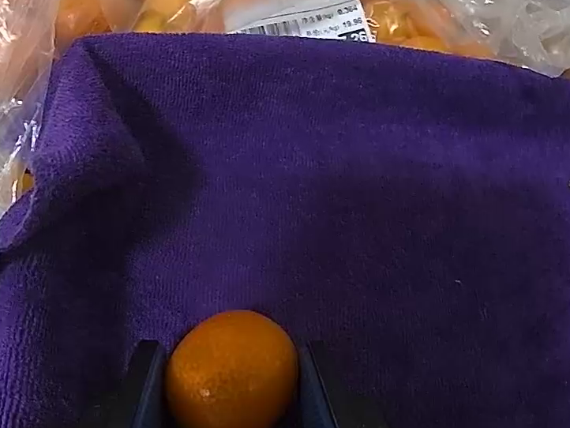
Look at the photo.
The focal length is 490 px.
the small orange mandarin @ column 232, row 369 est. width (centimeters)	3.3
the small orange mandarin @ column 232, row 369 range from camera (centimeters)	10.4
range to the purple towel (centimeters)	16.6
